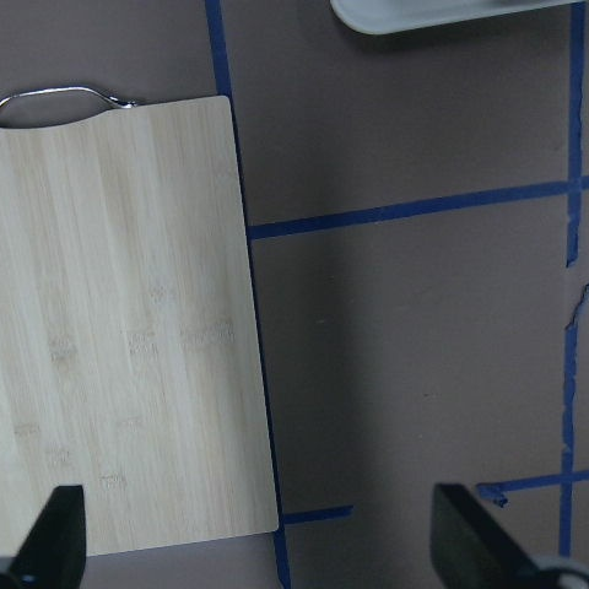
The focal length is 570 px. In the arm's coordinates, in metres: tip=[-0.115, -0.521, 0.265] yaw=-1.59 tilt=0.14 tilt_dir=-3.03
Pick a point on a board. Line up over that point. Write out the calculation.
Board: pixel (74, 264)
Going straight down, the gripper lands at: (220, 293)
Gap right in the image ≈ -0.102 m
Gap up in the image ≈ 0.022 m
Image right, in the arm's axes = (cos(yaw), sin(yaw)) = (cos(-1.59), sin(-1.59)) = (-0.019, -1.000)
Image up, in the arm's axes = (-sin(yaw), cos(yaw)) = (1.000, -0.019)
Move = gap right * image right + gap up * image up = -0.102 * (-0.019, -1.000) + 0.022 * (1.000, -0.019) = (0.024, 0.102) m
Target = tip + move = (-0.115, -0.521) + (0.024, 0.102) = (-0.091, -0.419) m
Distance to move = sqrt(0.024^2 + 0.102^2) = 0.105 m
Lined up before moving (within 0.02 m)? 0.105 >= 0.02, so no
